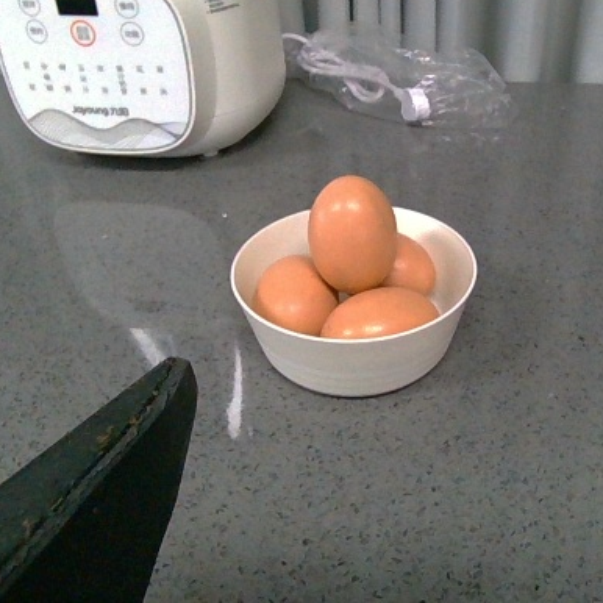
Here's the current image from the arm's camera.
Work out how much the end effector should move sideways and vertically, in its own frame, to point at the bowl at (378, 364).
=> 0.4 inches left, then 4.5 inches down.
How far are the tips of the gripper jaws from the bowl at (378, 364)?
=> Around 6.8 inches.
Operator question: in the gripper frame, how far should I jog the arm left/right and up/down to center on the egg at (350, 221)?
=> 1.0 inches left, then 2.6 inches down.
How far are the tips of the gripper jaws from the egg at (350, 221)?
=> Around 7.4 inches.
